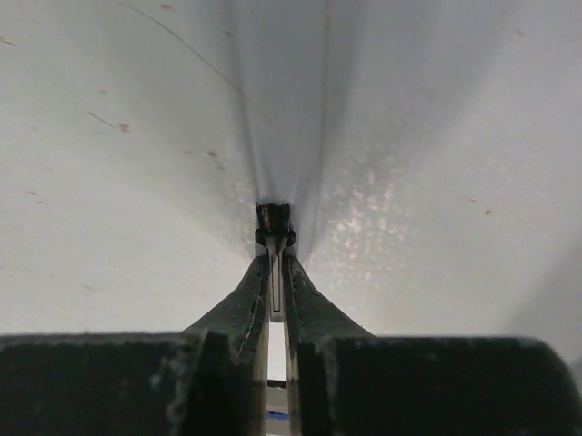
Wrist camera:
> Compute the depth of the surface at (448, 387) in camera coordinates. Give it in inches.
1.2 inches
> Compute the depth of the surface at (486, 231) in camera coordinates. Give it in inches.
5.0 inches
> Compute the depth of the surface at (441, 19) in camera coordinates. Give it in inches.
3.1 inches
